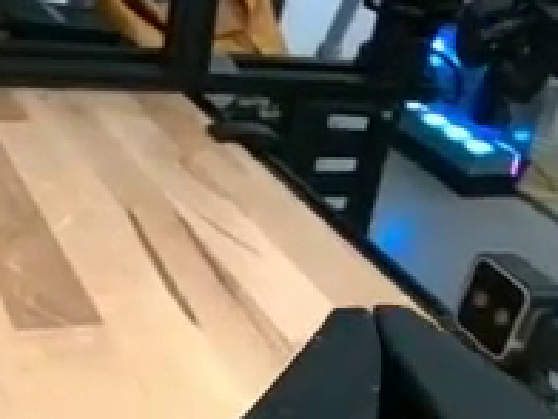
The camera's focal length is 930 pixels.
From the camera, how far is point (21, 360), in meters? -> 0.417m from the camera.
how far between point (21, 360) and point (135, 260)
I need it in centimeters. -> Close to 11.8cm.
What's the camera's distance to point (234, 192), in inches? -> 25.1in.
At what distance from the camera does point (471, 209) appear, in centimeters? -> Estimated at 310.1cm.
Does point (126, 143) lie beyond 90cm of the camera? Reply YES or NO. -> NO
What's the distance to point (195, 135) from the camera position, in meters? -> Depth: 0.734m.
